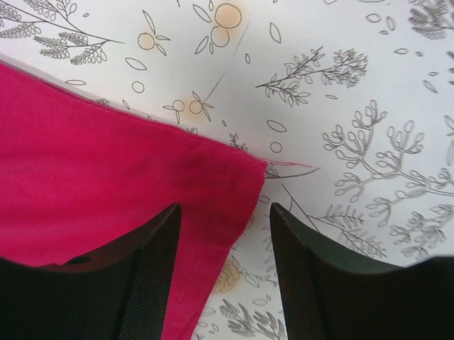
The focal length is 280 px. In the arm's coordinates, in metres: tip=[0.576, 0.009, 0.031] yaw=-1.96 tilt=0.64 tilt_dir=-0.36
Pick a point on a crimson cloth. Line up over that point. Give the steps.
Crimson cloth: at (90, 169)
Spot straight below the gripper: (225, 203)
Gap right in the image ≈ -0.075 m
Gap up in the image ≈ 0.019 m
Image right, in the arm's axes = (cos(yaw), sin(yaw)) = (cos(-1.96), sin(-1.96)) = (-0.379, -0.925)
Image up, in the arm's axes = (-sin(yaw), cos(yaw)) = (0.925, -0.379)
Move = gap right × image right + gap up × image up = -0.075 × (-0.379, -0.925) + 0.019 × (0.925, -0.379) = (0.046, 0.062) m
Goal = tip + move = (0.576, 0.009) + (0.046, 0.062) = (0.622, 0.071) m
Length of the move = √(0.046² + 0.062²) = 0.077 m
Already lined up (within 0.02 m)? 0.077 ≥ 0.02, so no
